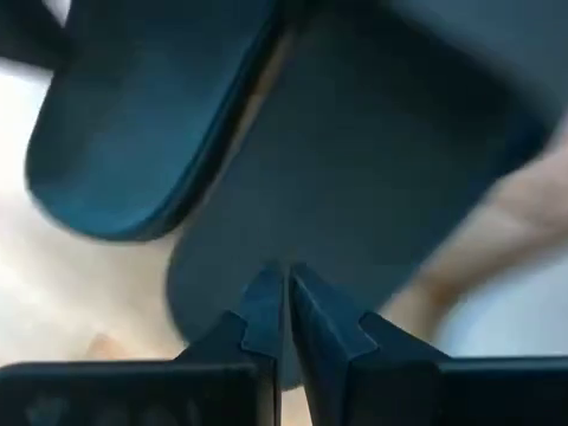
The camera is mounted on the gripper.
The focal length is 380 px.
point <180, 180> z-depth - 5 inches.
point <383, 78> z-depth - 5 inches.
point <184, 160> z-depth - 5 inches.
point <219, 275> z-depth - 5 inches.
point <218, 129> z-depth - 5 inches.
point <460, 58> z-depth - 4 inches.
